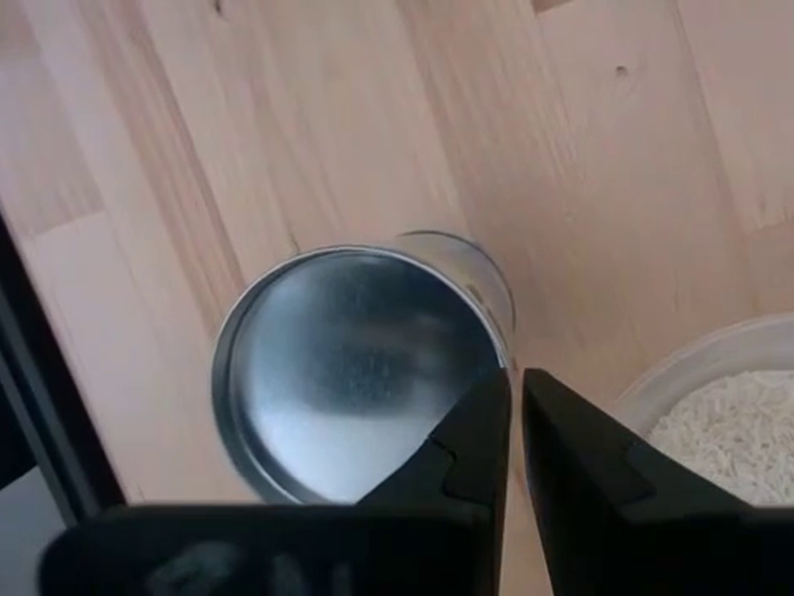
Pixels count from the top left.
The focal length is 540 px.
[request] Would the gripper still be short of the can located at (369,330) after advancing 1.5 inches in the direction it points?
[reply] No
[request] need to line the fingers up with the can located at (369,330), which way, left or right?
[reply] left
